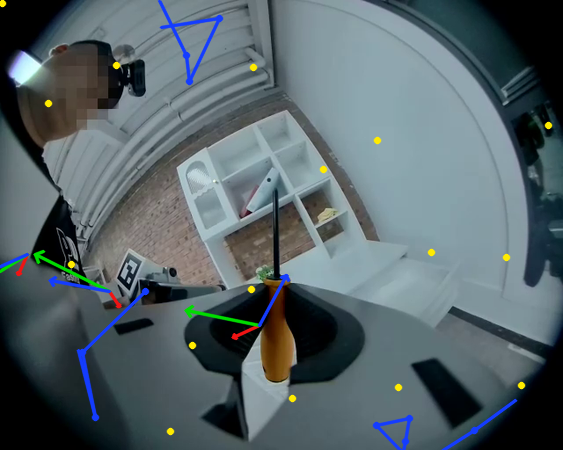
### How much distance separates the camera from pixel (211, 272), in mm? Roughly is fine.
1157 mm

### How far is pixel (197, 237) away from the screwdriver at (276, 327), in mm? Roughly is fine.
1343 mm

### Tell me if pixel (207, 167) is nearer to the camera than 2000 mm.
Yep

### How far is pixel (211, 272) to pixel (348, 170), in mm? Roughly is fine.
1625 mm

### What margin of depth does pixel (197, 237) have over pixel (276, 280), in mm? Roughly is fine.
1076 mm

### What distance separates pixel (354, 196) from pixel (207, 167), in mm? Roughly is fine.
1300 mm

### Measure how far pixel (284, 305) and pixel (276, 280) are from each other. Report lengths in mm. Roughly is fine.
23 mm

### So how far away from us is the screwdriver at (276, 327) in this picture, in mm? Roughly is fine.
99 mm

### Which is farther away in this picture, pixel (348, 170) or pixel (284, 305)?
Pixel (348, 170)

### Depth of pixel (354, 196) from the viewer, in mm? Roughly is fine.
1160 mm

